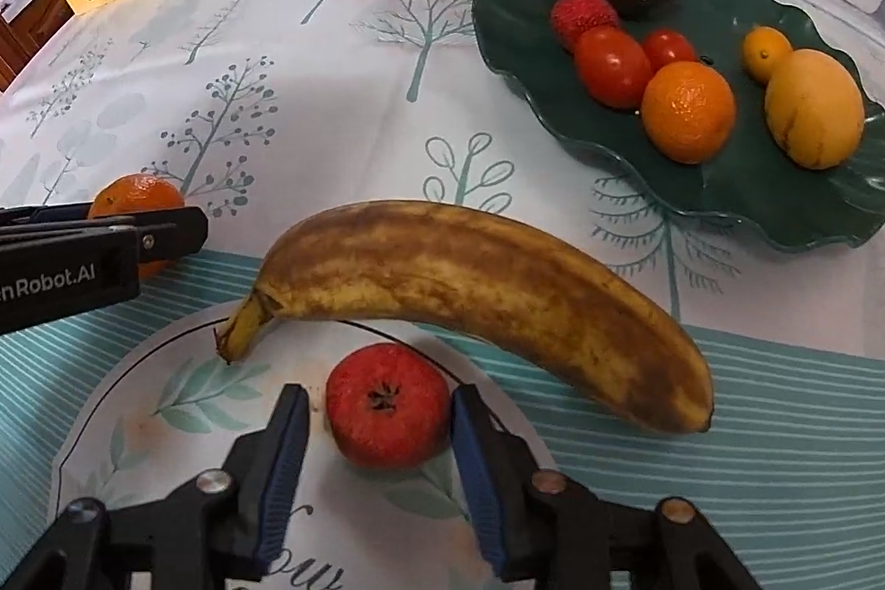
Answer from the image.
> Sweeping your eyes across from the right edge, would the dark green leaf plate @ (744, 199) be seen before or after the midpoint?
Before
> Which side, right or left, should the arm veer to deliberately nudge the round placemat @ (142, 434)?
Left
